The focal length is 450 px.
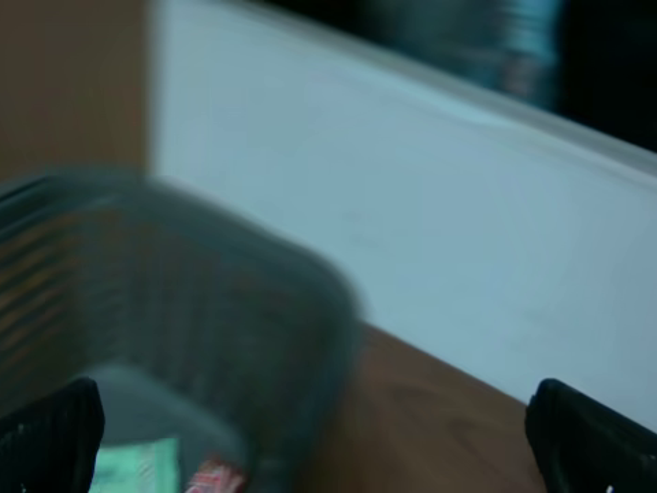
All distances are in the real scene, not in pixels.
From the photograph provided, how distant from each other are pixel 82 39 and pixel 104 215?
0.283 metres

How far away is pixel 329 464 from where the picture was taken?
514mm

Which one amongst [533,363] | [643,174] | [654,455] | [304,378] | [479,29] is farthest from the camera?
[533,363]

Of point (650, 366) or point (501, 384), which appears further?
point (501, 384)

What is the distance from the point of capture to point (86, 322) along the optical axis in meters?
0.447

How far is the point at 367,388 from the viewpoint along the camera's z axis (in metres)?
0.610

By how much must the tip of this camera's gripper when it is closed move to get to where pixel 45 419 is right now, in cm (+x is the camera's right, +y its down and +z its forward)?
(-4.8, -0.1, -1.5)

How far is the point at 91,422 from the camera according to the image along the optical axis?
9.7 cm

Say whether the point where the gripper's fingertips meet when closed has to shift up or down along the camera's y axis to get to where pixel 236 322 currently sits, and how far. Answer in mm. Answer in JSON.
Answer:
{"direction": "down", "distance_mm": 40}

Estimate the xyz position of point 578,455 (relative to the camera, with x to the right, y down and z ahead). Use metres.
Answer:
(0.043, 0.036, 0.078)

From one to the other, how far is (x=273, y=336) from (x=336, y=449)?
0.206 m

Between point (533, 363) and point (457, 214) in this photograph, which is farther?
point (533, 363)

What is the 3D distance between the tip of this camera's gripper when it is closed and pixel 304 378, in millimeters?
323

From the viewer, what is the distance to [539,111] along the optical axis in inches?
20.25

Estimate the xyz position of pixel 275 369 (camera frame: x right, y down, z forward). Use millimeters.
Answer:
(-52, 119, 431)

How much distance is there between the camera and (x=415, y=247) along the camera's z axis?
2.051 ft

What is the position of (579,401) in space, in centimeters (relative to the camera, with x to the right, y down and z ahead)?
(4.4, 2.7, 8.0)

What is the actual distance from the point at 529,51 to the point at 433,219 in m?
0.222

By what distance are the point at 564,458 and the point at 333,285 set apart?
28.0cm

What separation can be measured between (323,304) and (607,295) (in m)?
0.374

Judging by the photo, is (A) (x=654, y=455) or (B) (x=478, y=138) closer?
(A) (x=654, y=455)

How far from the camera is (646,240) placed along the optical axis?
49.5cm

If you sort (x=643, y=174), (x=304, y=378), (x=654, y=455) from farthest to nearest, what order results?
(x=643, y=174), (x=304, y=378), (x=654, y=455)

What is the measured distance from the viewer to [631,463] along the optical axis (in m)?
0.065

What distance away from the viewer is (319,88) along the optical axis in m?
0.581

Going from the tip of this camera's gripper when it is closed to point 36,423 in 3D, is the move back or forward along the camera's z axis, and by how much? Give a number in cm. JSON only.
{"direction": "back", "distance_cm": 1.8}

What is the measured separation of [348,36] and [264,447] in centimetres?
49.6
